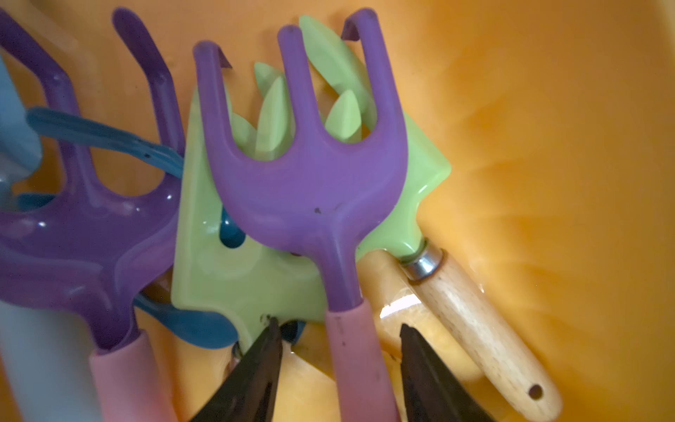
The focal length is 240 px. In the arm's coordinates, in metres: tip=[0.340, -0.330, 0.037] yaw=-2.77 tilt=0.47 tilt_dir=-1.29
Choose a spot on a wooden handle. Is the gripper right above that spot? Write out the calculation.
Wooden handle: at (451, 295)
Going straight down, the gripper lands at: (338, 341)
Gap right in the image: about 0.048 m
Gap up in the image: about 0.015 m
Image right, in the arm's axes = (cos(yaw), sin(yaw)) = (cos(-2.77), sin(-2.77)) = (-0.932, -0.363)
Image up, in the arm's axes = (-sin(yaw), cos(yaw)) = (0.363, -0.932)
Move = gap right * image right + gap up * image up = 0.048 * (-0.932, -0.363) + 0.015 * (0.363, -0.932) = (-0.039, -0.031) m
Goal = tip + move = (0.340, -0.330) + (-0.039, -0.031) = (0.301, -0.361) m
Length of the move = sqrt((-0.039)^2 + (-0.031)^2) = 0.050 m
Lined up (within 0.02 m)? 0.050 >= 0.02, so no
